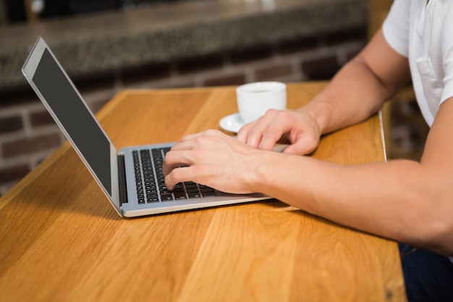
The actual length of the laptop at pixel (104, 158) is close to 0.33 m.
The camera sees the laptop at pixel (104, 158) at a depth of 1.38 m.
The longest visible dimension of the white coffee cup at pixel (260, 98) is 0.09 m.
